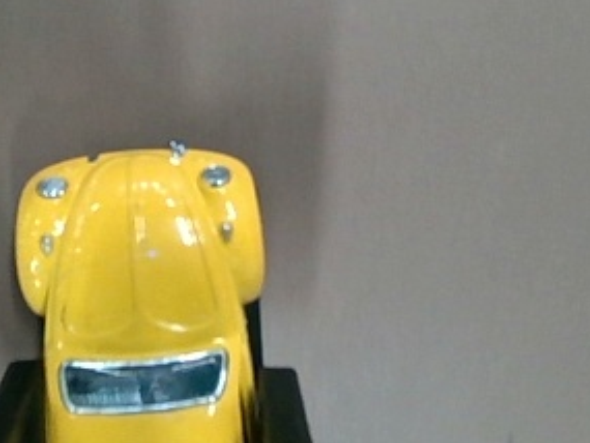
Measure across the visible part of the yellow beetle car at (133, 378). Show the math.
Actual size ≈ 3.6 cm
Edge pixels: (47, 379), (254, 378)
Size in the image = sqrt((254 - 47)^2 + (379 - 378)^2) = 207 px
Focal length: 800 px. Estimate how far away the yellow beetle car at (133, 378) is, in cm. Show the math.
Distance = focal length * actual size / size in the image = 800 * 3.6 / 207 = 13.9 cm
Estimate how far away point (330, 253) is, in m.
0.170
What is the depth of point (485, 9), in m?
0.167
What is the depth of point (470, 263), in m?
0.173
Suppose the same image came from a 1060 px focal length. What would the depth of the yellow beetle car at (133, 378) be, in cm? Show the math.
Distance = focal length * actual size / size in the image = 1060 * 3.6 / 207 = 18.4 cm
